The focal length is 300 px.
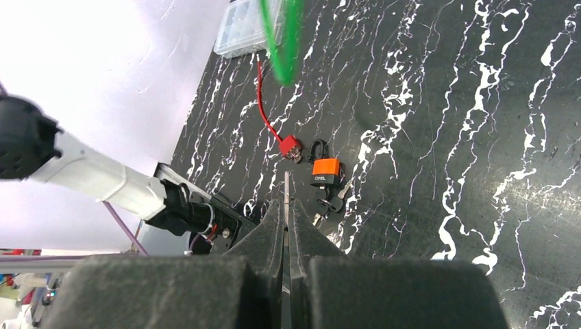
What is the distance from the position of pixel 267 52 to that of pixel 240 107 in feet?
0.458

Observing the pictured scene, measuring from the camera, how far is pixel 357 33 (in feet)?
1.689

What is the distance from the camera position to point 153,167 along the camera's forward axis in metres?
0.864

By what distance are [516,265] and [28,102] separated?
0.599 metres

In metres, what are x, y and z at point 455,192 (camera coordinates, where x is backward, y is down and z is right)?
(-0.359, 0.031, 0.200)

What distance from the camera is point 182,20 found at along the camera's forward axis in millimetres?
801

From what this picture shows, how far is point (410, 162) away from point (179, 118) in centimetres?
68.8

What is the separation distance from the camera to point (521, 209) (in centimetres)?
31.4

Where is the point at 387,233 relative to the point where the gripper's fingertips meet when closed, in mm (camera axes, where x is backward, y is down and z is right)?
(-251, 71, 138)

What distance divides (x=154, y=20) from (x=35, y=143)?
0.542 meters

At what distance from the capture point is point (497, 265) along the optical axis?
1.036 feet

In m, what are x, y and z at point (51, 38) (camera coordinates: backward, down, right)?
(-0.632, -0.277, -0.515)

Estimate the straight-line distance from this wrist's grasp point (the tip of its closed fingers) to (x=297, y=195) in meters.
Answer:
0.369

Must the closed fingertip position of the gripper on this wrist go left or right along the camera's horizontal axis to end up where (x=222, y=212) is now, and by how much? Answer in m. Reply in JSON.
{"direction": "left", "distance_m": 0.135}

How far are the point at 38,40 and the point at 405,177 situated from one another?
0.773 m

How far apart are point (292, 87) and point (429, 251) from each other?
38.6cm

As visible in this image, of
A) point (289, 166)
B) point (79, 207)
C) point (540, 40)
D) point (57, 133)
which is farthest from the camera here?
point (79, 207)

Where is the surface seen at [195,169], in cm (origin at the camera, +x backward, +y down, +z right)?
(-74.4, 0.5, -23.9)

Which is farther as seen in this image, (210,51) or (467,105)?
(210,51)

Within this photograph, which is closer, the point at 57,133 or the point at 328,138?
the point at 57,133

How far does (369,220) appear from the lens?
0.421 m

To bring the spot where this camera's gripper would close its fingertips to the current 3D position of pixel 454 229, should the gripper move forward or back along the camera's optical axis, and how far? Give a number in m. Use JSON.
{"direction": "forward", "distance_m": 0.201}

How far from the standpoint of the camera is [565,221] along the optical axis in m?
0.290

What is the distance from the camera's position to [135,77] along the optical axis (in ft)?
2.502

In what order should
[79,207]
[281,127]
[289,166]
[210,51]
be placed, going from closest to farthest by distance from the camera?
1. [289,166]
2. [281,127]
3. [79,207]
4. [210,51]

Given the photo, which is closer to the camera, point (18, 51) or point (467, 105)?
point (467, 105)

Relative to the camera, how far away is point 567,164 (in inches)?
11.79
